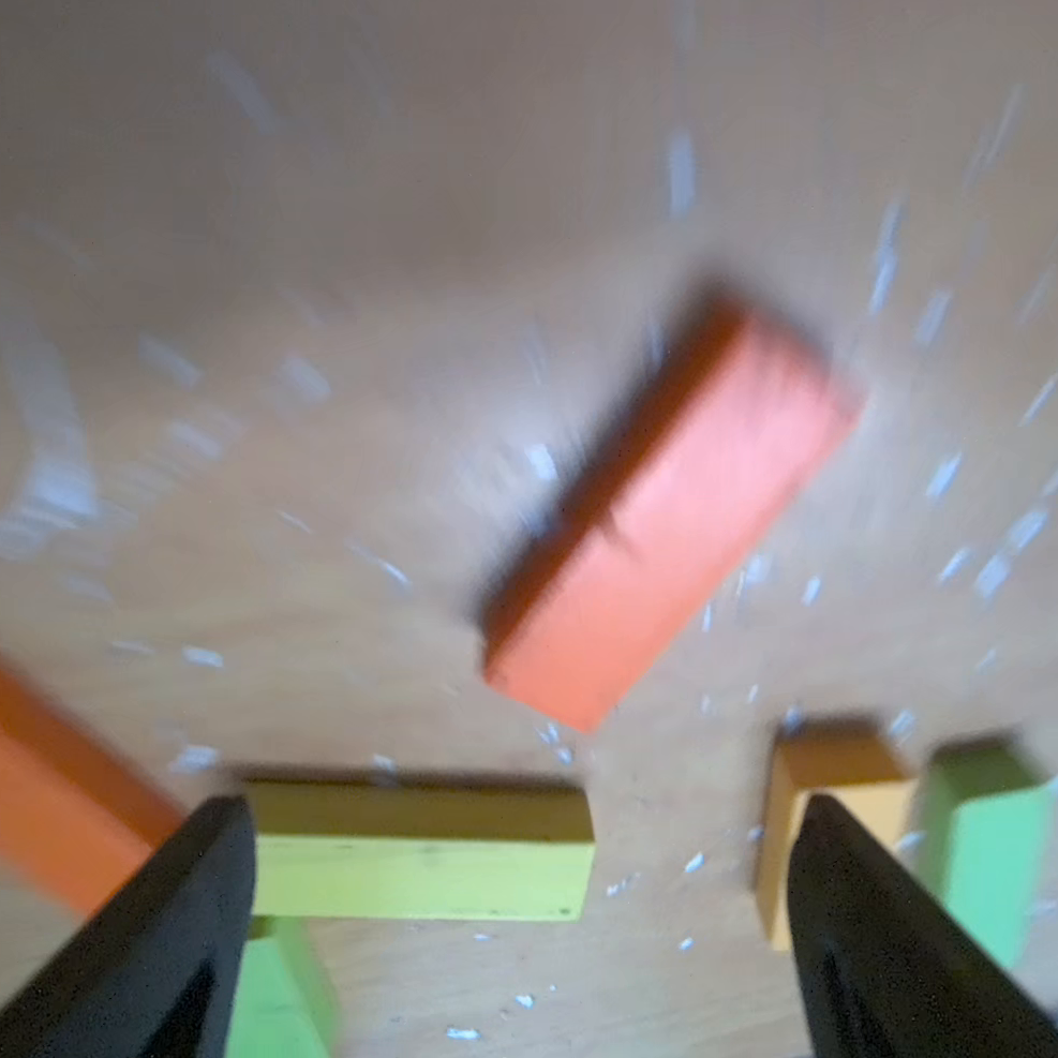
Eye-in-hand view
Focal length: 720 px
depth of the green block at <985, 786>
18.3 cm
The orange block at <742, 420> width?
3.3 cm
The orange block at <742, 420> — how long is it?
8.8 cm
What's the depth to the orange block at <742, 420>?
12.9 cm
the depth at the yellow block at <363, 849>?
17.4 cm
